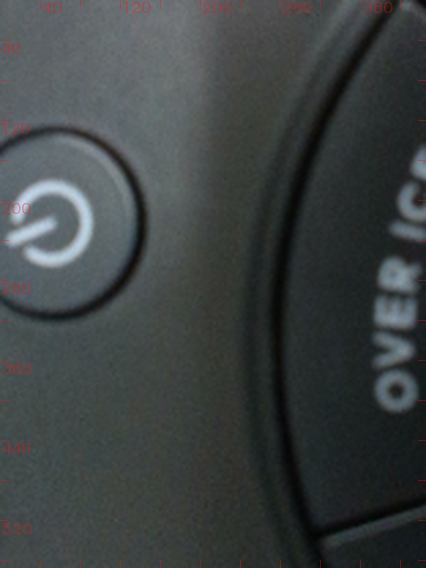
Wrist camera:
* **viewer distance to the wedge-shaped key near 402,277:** 5.0 cm
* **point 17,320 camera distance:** 5.6 cm
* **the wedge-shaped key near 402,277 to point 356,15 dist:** 1.6 cm
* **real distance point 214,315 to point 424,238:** 1.4 cm
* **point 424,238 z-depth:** 4.9 cm
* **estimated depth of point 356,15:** 5.0 cm
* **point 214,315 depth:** 5.3 cm
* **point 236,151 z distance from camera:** 5.2 cm
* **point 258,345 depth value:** 5.2 cm
